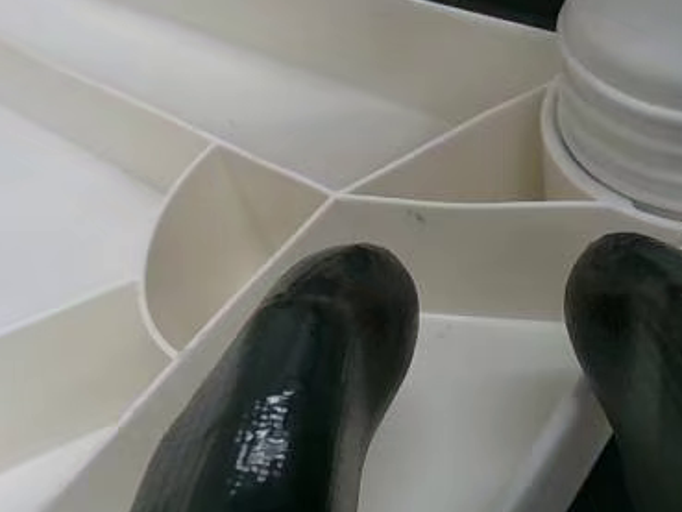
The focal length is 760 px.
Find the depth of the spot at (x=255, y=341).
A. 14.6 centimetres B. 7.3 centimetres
B.
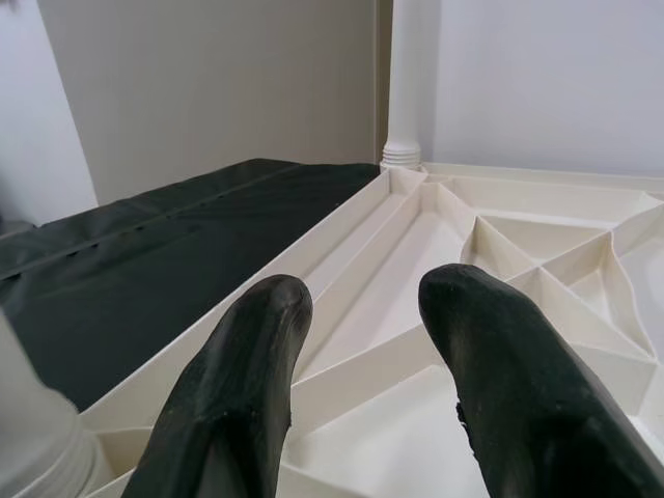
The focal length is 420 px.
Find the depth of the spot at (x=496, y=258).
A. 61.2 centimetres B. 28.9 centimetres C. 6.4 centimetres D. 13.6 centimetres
B.
